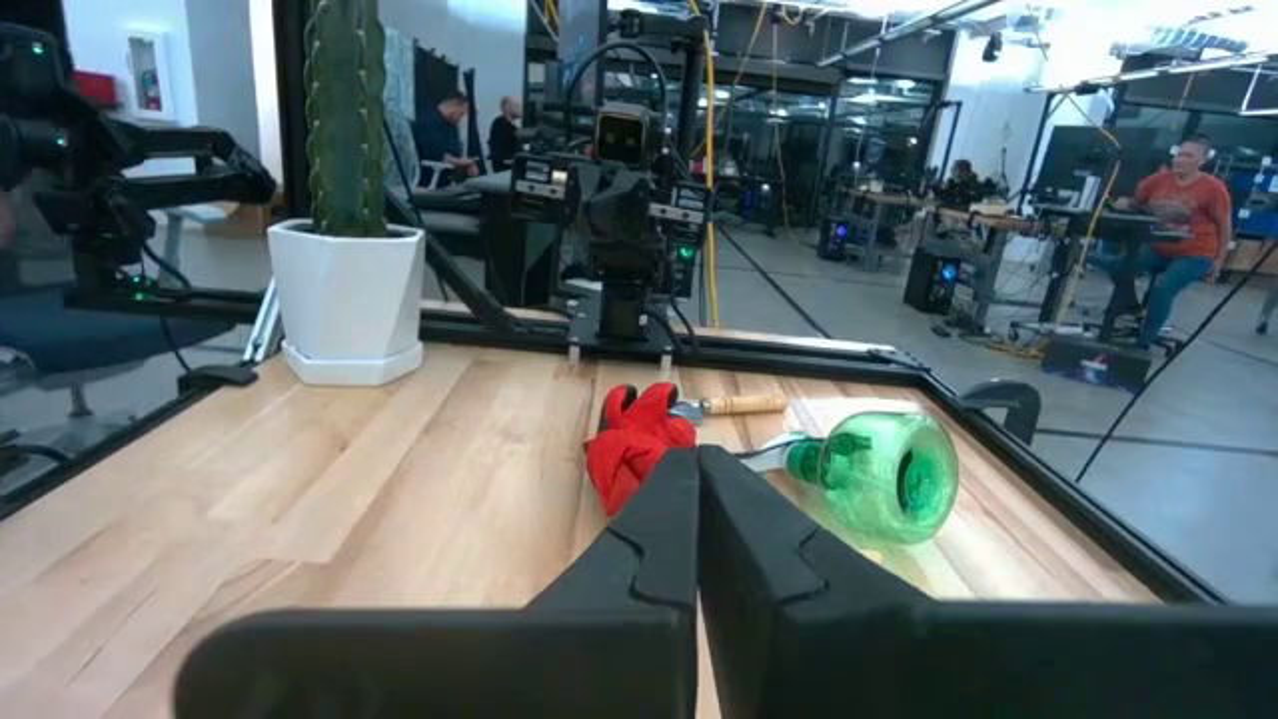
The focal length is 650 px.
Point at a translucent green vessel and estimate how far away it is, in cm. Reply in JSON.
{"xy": [881, 466], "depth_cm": 42.1}
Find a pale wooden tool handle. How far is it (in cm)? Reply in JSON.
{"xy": [765, 402], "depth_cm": 66.3}
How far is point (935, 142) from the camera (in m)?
5.783
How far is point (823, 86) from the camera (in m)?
5.878
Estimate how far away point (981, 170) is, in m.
5.634
